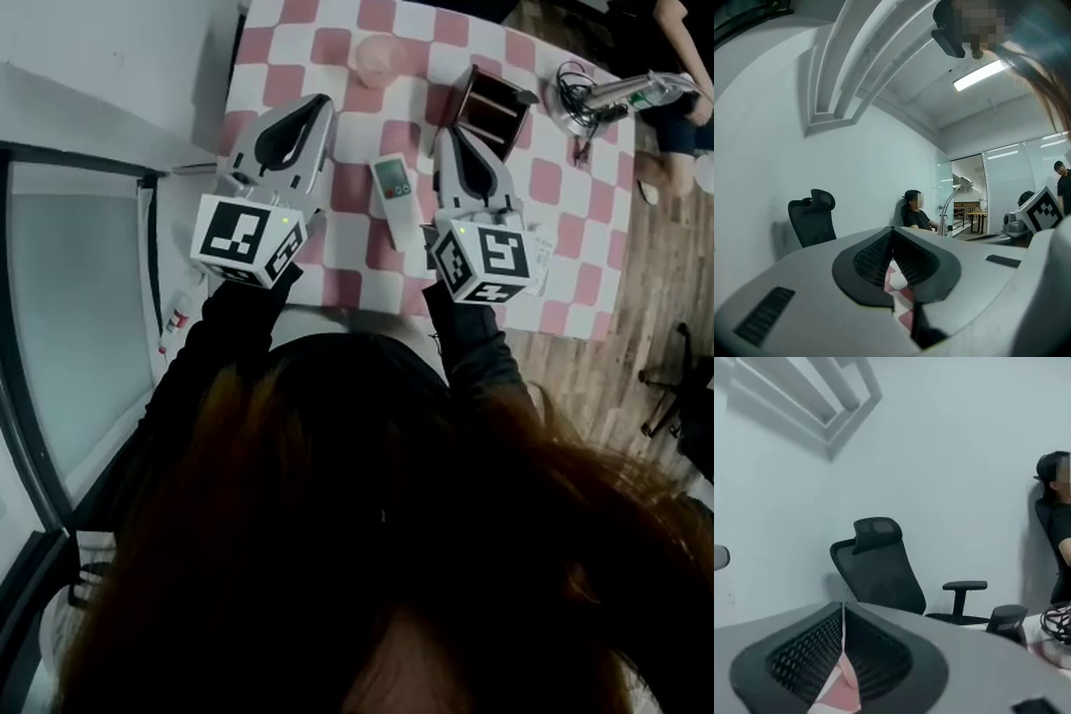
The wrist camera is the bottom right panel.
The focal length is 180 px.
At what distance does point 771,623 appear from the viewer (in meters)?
0.07

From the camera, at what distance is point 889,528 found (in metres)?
1.03

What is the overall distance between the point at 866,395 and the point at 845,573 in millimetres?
1350

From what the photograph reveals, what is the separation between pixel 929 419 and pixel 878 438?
0.38 m

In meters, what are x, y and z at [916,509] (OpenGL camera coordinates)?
(0.159, 0.170, -1.176)

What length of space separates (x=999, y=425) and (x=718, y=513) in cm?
159.0

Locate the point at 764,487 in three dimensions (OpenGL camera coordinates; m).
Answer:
(-0.548, 0.208, -0.614)

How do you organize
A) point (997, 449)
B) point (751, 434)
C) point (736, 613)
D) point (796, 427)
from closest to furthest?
point (736, 613)
point (751, 434)
point (796, 427)
point (997, 449)

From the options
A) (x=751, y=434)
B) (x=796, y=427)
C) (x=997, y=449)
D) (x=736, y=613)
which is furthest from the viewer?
(x=997, y=449)

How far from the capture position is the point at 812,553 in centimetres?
91.1

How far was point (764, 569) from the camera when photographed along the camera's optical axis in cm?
57.8

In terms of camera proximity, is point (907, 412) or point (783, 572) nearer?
point (783, 572)

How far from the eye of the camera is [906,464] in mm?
1166

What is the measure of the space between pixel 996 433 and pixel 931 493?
0.62 meters

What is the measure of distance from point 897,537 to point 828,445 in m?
0.92

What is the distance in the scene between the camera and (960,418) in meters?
1.08

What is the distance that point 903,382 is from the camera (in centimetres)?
111.5

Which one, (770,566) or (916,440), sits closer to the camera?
(770,566)

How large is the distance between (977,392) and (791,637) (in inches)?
62.80

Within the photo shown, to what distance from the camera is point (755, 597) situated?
51.4cm

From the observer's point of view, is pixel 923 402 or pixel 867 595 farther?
pixel 923 402

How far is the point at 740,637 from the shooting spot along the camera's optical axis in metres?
0.05

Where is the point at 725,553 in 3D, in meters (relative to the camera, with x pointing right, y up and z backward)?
(-0.163, -0.023, -0.125)
